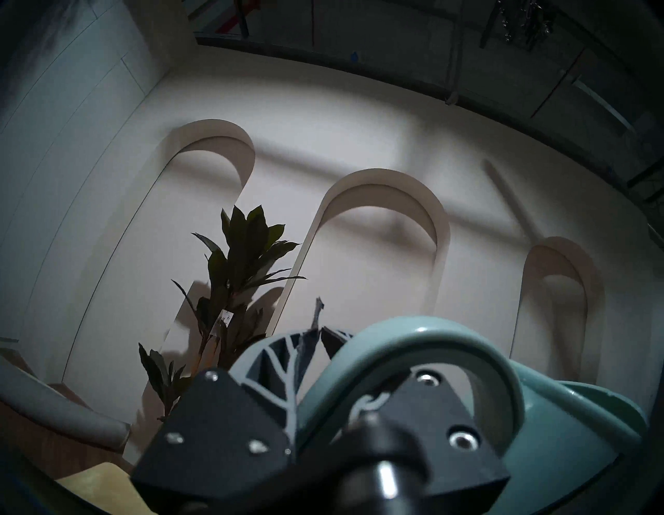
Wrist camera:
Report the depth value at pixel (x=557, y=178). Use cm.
161.8
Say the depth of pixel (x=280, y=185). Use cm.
155.7
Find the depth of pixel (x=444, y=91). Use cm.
177.0
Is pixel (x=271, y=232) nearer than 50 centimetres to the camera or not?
no
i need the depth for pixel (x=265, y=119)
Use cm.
173.0
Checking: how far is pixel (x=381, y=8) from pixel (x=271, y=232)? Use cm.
346.0
